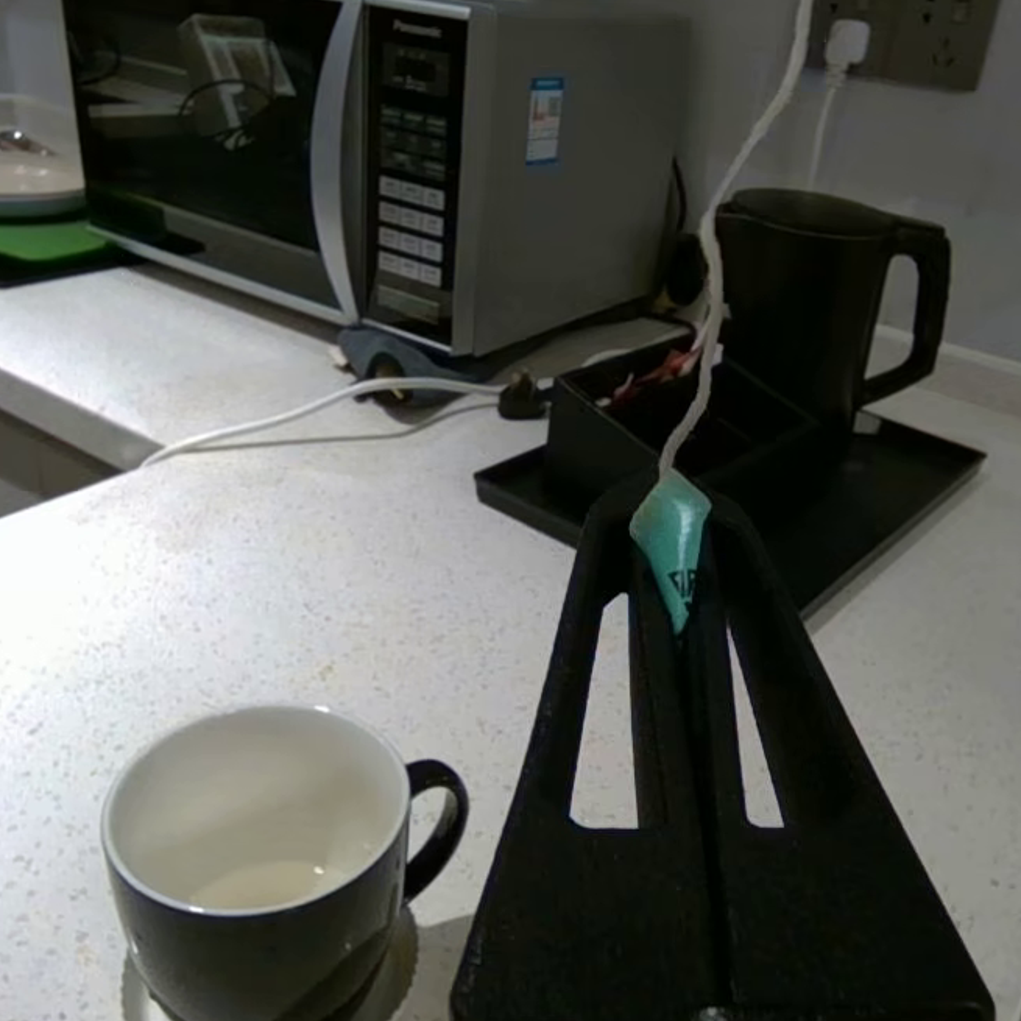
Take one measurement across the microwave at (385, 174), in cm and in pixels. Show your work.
Physical size ≈ 57.1 cm
Edge pixels: (86, 174), (669, 174)
Size in pixels = 669 − 86 = 583 px
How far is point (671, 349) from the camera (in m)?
0.758
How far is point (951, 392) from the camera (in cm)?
96.8
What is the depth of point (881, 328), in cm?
100.1
